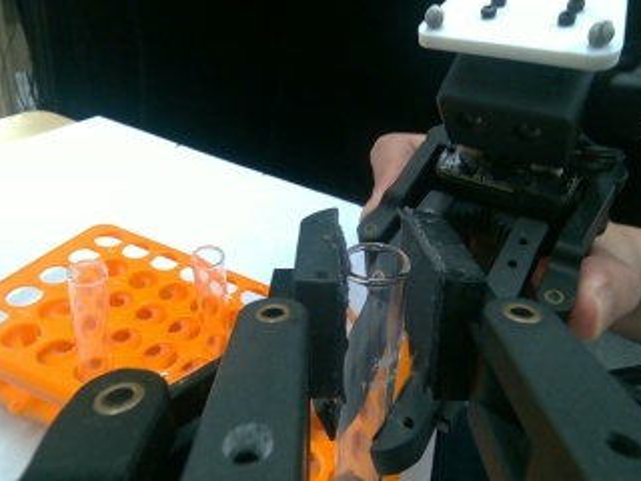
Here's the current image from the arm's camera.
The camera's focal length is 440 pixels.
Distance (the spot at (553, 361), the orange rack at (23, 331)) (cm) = 25.7
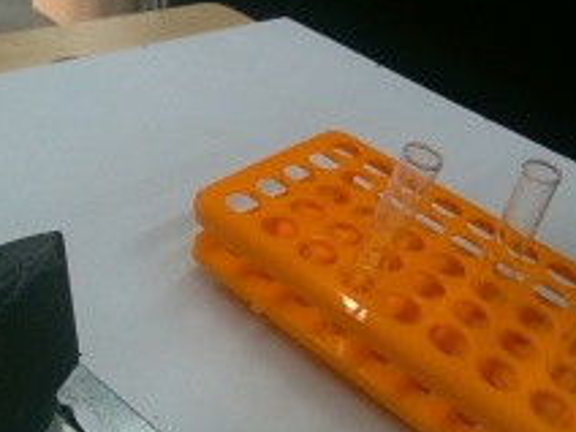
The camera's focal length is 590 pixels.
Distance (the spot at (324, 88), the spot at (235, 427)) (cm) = 35.4
